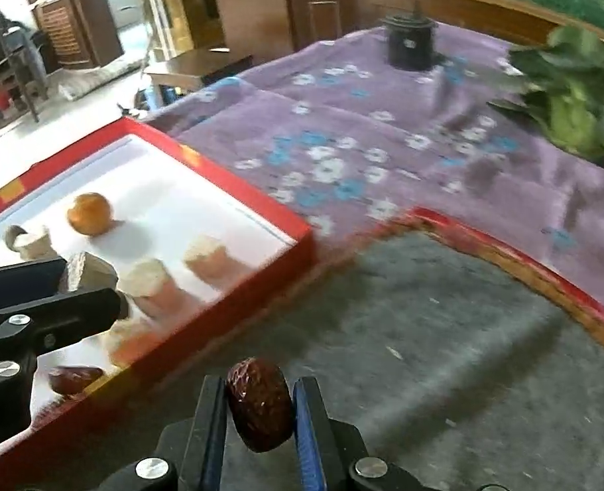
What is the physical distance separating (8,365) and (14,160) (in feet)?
8.874

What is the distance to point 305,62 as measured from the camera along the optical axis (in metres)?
0.480

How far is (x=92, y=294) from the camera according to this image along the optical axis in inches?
5.38

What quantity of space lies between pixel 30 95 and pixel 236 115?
3.412 metres

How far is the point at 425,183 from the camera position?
290mm

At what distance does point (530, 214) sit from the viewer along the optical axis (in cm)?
25.9

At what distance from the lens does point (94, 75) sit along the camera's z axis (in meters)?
2.874

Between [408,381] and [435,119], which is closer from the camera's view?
[408,381]

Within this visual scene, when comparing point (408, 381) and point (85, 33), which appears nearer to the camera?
point (408, 381)

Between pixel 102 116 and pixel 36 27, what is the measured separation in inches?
99.07

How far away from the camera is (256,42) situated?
5.069 feet

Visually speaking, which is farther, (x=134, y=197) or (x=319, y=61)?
(x=319, y=61)

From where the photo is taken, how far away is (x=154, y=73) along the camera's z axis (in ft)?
4.734

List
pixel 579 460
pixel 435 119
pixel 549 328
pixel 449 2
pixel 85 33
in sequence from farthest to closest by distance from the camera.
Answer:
pixel 85 33 > pixel 449 2 > pixel 435 119 > pixel 549 328 > pixel 579 460

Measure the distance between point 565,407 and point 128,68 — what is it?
11.438 feet

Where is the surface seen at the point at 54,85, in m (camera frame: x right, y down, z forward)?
(-2.200, -1.548, 3.056)

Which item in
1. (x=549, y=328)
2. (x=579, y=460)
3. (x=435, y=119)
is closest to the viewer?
(x=579, y=460)

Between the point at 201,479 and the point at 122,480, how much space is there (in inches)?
0.63

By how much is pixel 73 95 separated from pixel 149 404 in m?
3.243

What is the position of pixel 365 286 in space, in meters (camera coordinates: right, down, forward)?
(0.035, 0.022, 0.221)

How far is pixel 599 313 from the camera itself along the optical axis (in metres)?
0.189

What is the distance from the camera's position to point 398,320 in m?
0.206

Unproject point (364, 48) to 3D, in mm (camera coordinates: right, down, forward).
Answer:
(92, -270, 511)
